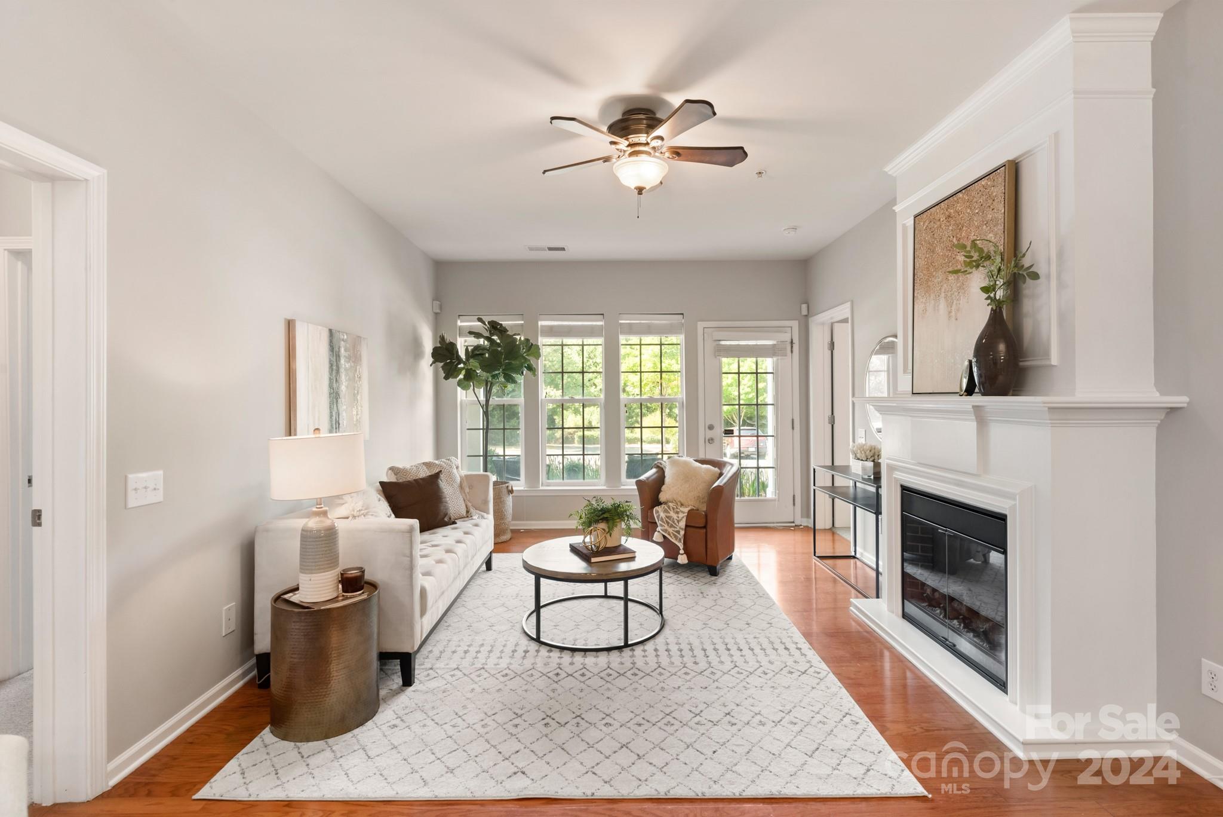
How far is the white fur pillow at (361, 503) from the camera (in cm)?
332.2
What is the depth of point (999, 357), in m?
2.471
